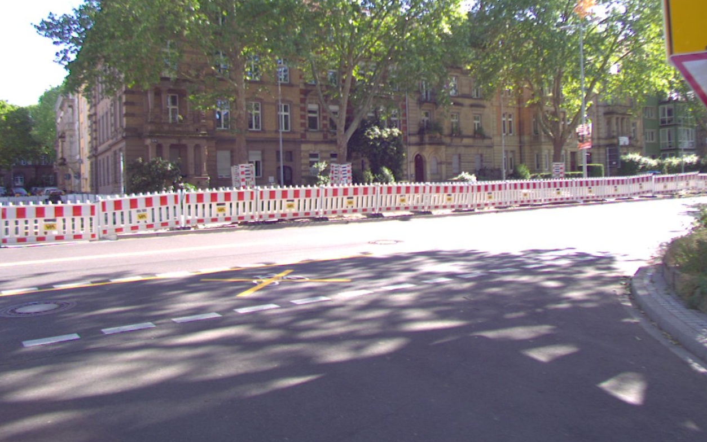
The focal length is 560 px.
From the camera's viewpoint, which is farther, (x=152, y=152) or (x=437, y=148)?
(x=437, y=148)

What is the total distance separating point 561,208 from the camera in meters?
24.2

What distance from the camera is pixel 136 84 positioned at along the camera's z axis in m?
30.9

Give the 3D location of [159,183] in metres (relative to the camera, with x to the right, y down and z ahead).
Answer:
(-11.87, -2.25, 34.04)

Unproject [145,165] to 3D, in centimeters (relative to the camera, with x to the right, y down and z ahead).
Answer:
(-1359, -353, 3627)

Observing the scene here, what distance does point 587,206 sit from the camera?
25.3 m

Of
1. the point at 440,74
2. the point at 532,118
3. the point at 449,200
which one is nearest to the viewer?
the point at 449,200

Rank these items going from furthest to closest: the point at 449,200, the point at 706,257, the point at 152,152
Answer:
the point at 152,152
the point at 449,200
the point at 706,257

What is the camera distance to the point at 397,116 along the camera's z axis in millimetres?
43183

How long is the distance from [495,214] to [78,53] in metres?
20.8

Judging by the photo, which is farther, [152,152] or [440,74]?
[440,74]

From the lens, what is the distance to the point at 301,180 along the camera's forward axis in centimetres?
4436

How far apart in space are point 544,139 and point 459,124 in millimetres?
10740

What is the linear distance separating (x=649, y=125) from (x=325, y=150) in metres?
50.3

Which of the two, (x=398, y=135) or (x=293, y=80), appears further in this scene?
(x=398, y=135)

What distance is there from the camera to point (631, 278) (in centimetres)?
805

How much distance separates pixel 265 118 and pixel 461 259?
34512 millimetres

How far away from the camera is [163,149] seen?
35549 mm

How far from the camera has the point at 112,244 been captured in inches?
540

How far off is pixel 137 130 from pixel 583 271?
33176 mm

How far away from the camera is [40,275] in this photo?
9127 mm

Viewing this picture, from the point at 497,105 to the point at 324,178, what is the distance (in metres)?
24.0

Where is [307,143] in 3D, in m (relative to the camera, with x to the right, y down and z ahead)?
(-3.65, -6.01, 44.46)
